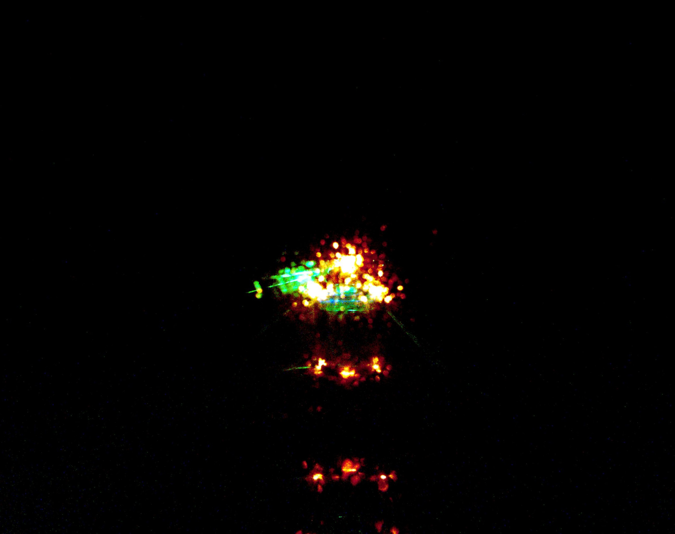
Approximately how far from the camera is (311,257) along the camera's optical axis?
6503 mm

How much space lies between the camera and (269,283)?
20.4m

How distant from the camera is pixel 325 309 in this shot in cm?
652

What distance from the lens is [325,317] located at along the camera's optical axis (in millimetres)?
6665

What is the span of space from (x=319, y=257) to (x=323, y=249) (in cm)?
26

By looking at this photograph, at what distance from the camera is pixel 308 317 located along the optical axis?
7850 millimetres

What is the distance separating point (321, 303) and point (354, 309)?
84 cm

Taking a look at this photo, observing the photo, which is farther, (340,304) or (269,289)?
(269,289)

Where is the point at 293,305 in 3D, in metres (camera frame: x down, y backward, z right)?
(1.58, -10.05, -1.93)

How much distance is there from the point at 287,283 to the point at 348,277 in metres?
20.3

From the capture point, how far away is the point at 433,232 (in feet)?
84.5

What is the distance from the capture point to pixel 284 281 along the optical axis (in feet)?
80.4

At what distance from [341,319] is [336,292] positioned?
0.69m

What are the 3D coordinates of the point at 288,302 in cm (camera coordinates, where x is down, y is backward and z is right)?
(156, -1072, -230)

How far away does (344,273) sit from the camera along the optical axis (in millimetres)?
6543

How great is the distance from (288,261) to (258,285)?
35.6 ft

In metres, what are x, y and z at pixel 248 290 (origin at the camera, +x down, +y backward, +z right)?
(1.50, -15.40, -5.69)

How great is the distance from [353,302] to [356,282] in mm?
508

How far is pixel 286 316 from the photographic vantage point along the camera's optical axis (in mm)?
7959

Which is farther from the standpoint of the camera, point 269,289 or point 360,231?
point 269,289
